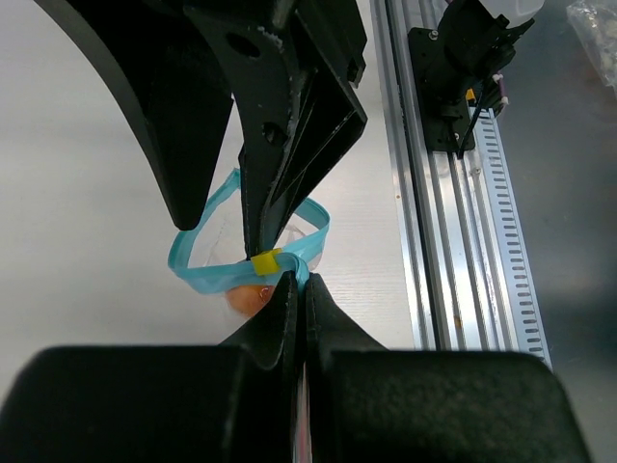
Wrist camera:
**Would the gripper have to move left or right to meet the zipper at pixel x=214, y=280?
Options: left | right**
left

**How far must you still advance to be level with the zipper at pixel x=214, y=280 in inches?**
0.6 inches

